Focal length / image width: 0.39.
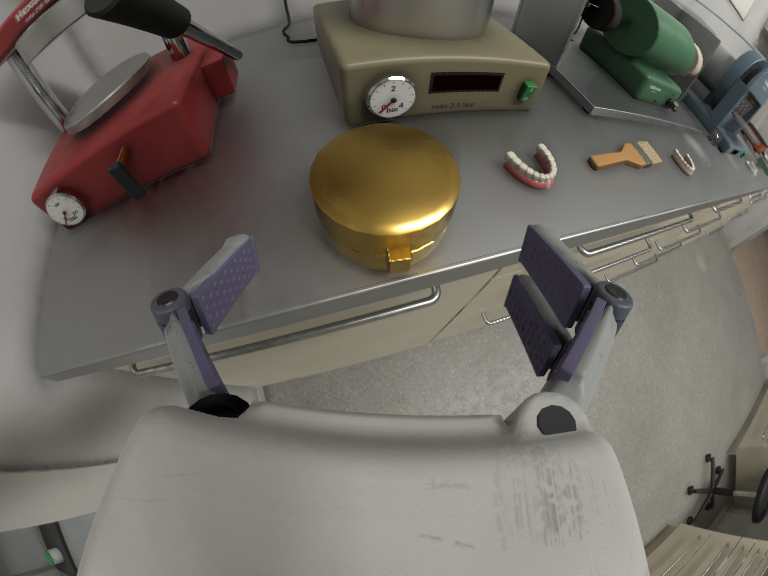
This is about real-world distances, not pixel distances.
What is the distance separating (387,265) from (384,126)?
10.7 centimetres

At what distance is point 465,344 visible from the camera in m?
1.10

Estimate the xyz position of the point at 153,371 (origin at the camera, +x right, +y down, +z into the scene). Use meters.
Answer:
(-0.271, 0.098, 0.265)

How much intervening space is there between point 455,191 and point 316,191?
9.0cm

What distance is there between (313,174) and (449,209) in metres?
0.09

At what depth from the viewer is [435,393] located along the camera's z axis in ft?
3.41

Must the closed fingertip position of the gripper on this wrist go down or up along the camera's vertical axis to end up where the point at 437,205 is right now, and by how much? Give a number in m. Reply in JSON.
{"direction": "up", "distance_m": 0.037}

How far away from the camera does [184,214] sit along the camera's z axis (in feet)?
0.80

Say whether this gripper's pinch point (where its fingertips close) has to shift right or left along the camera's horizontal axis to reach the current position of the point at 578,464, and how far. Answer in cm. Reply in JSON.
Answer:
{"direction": "right", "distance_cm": 2.7}

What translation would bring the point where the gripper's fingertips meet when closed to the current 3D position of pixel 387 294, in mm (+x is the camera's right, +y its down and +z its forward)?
(2, 19, 109)

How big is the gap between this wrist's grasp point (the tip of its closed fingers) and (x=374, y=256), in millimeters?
69

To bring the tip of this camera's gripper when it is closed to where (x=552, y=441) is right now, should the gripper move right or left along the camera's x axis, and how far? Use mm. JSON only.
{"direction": "right", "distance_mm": 24}

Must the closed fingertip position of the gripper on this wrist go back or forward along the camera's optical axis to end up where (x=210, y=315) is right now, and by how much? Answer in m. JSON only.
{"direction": "back", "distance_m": 0.037}

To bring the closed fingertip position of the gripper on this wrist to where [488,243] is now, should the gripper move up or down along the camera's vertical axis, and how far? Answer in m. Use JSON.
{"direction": "up", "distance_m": 0.024}

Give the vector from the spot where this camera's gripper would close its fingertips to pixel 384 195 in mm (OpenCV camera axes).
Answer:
(-1, -44, 48)

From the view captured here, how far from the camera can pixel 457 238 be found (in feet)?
0.78

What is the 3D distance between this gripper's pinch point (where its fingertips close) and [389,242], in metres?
0.05

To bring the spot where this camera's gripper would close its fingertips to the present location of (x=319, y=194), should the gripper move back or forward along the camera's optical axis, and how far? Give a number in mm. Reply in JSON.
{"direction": "forward", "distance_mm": 49}

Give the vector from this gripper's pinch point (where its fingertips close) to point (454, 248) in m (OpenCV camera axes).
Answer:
(0.056, -0.018, 0.103)

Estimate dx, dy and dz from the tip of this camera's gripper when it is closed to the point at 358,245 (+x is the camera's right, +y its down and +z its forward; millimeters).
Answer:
(-17, -14, 59)
